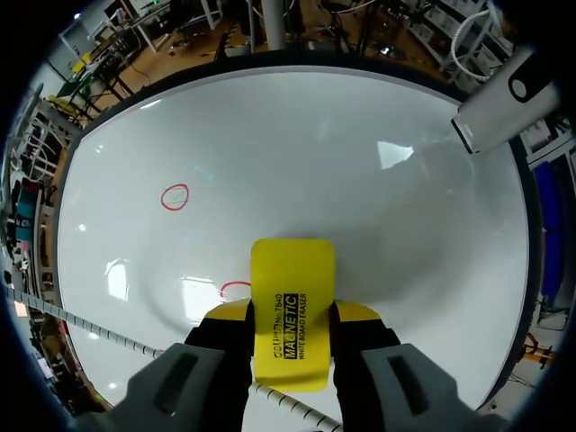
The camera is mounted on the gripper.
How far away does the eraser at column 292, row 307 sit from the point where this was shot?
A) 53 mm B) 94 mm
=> B
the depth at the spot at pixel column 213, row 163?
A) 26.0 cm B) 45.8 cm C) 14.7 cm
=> C
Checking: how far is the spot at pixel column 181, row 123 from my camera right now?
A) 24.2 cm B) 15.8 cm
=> B
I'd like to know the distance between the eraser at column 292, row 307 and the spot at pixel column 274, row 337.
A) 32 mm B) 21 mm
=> B
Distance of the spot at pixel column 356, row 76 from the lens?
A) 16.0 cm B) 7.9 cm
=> A
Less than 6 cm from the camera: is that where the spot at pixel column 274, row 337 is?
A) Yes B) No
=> B
